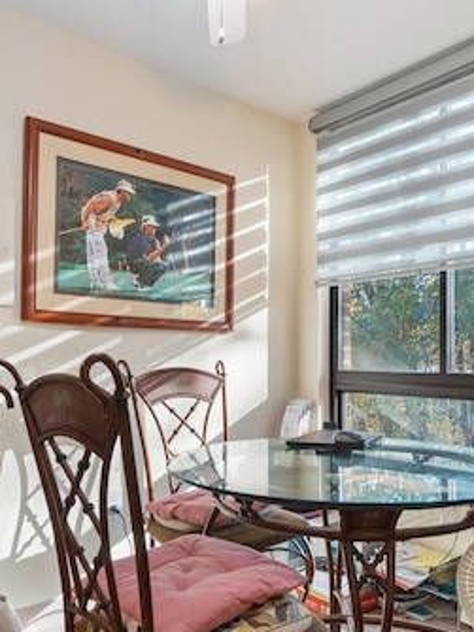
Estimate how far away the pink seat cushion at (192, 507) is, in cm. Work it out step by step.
Edges: (152, 518), (232, 502)
Actual size: about 28.6 cm
Size in pixels = sqrt((232 - 152)^2 + (518 - 502)^2) = 82 px
Focal length: about 560 px
Depth = focal length * actual size / size in pixels = 560 * 28.6 / 82 = 195.3 cm
